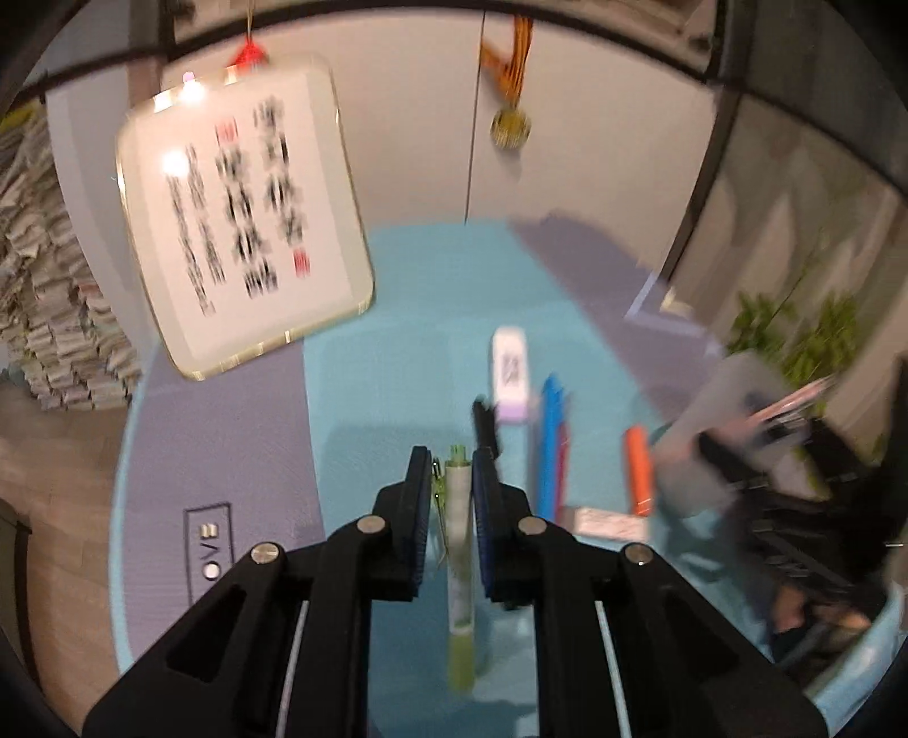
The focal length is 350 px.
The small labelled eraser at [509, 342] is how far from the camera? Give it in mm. Around 260 millimetres.
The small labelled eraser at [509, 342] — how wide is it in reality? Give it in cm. Around 2.6 centimetres.
